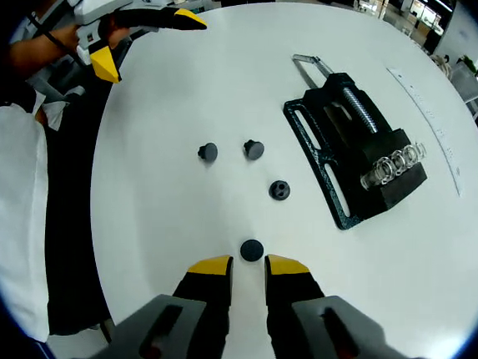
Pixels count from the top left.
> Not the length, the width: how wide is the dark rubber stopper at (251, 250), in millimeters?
18 mm
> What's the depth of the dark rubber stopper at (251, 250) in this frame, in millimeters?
134 mm
